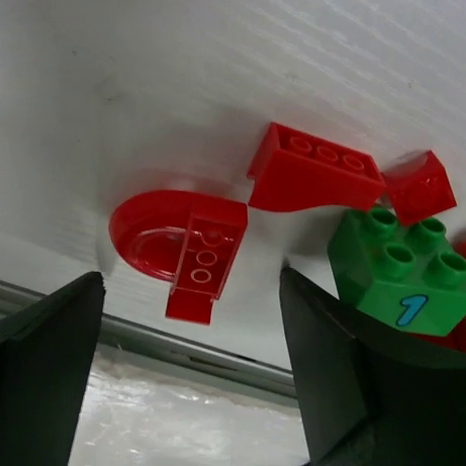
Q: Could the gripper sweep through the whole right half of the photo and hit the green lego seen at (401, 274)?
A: yes
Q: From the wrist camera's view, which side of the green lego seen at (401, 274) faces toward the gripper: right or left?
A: left
